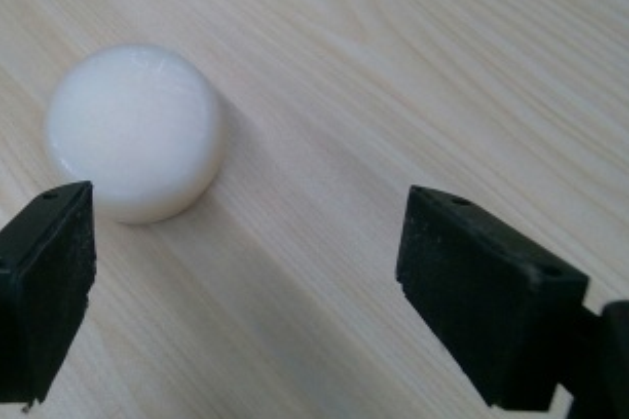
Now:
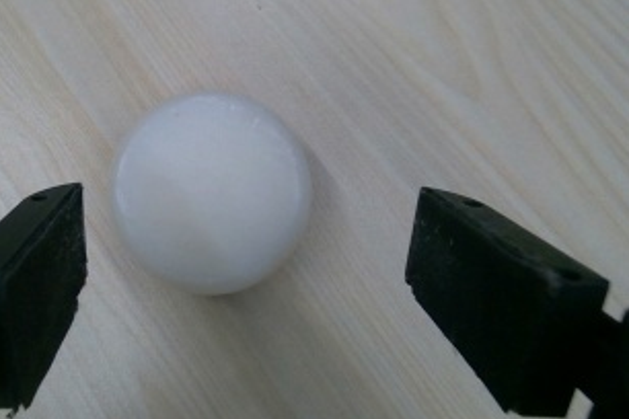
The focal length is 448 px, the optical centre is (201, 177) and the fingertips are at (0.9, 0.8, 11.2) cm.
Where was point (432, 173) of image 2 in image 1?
[338, 106]
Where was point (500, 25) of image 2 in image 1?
out of view
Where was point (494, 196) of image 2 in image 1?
[397, 120]
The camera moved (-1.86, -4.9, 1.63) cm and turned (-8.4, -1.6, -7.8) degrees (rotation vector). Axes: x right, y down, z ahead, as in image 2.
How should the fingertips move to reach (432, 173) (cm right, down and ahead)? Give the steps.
Same point in image 1: (338, 106)
Lens distortion: small
Without the rotation = (338, 106) rotated by (8.4, 1.6, 7.8) degrees = (370, 57)
Disparity in y = 57 − 173 = -116 px
Pixels from centre = 57 − 177 = -120 px
Depth = (focal length × move down − pixels from centre × move ahead) / disparity = (448 × (-4.9) − (-120) × 1.63) / (-116) = (-2195.2 − (-195.6)) / (-116) = -1999.6 / (-116) = 17.2 cm
Right of the camera = (x − centre x) × depth / focal length = (432 − 201) × 17.2 / 448 = 8.9 cm
Down from the camera = (y − centre y) × depth / focal length = (173 − 177) × 17.2 / 448 = -0.2 cm
Offset = (right, down, depth) − fingertips = (8.9, -0.2, 17.2) − (0.9, 0.8, 11.2) = (8.0, -1.0, 6.0) cm
Between the fingers? no
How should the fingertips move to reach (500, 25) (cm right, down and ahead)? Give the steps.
Same point in image 1: out of view, so can't triangulate
Depth ≈ 17.9 cm
Right of the camera ≈ 12.1 cm
Down from the camera ≈ -6.2 cm
Offset = (right, down, depth) − fingertips = (12.1, -6.2, 17.9) − (0.9, 0.8, 11.2) = (11.2, -7.0, 6.7) cm
Between the fingers? no
